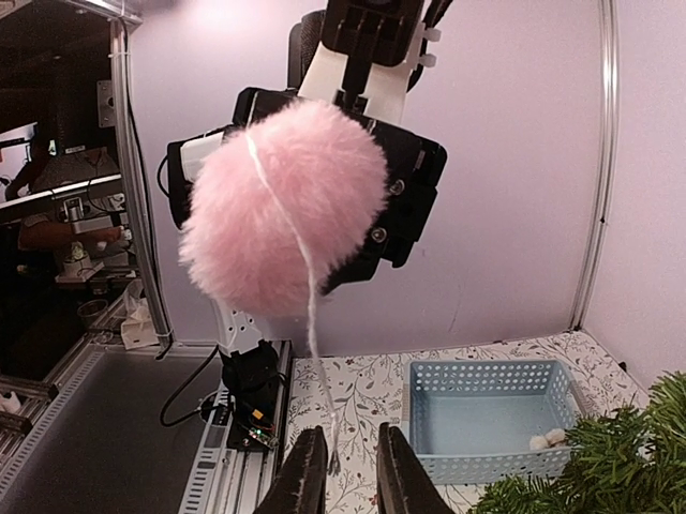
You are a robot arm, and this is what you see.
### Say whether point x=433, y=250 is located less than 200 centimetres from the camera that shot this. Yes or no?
Yes

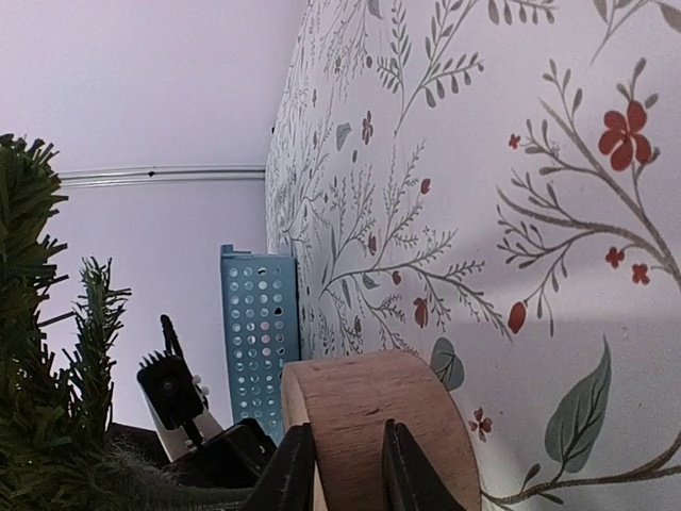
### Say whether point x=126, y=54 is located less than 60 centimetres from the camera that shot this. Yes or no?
Yes

